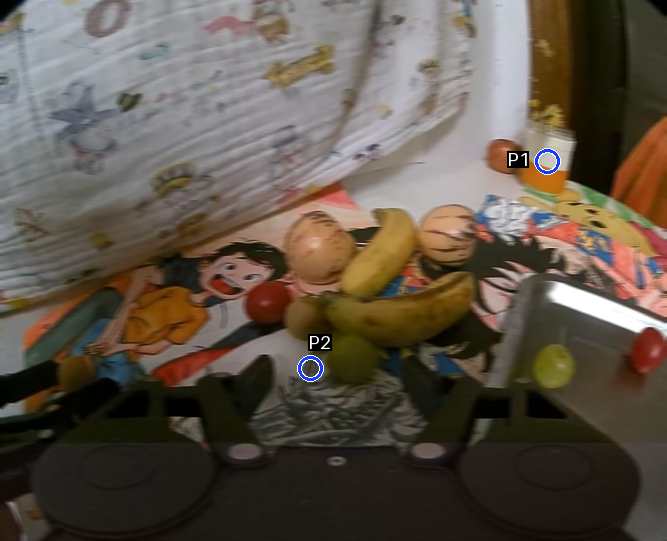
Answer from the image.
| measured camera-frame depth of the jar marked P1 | 35 cm |
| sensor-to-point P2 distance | 17 cm |
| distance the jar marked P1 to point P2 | 43 cm |
